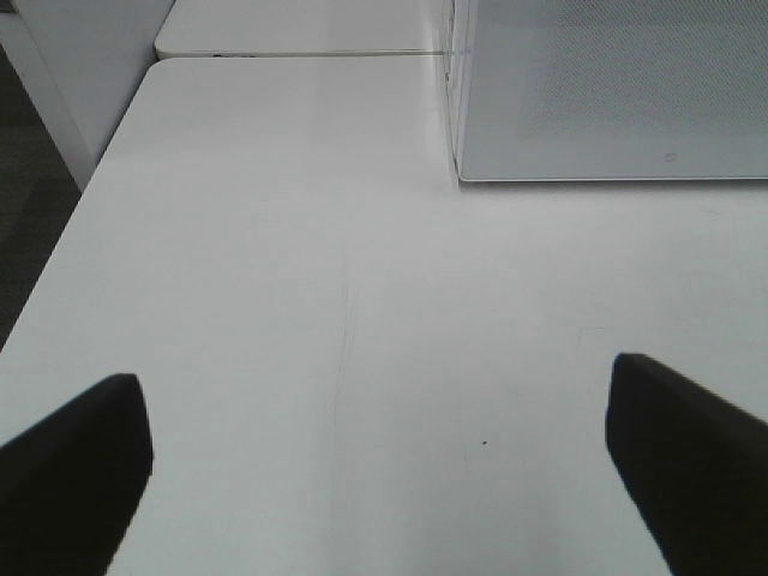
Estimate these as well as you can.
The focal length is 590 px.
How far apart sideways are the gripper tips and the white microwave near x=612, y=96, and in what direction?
18.7cm right.
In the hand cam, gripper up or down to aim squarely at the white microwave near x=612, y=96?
Up.
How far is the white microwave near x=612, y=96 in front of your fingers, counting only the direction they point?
Approximately 38.0cm.
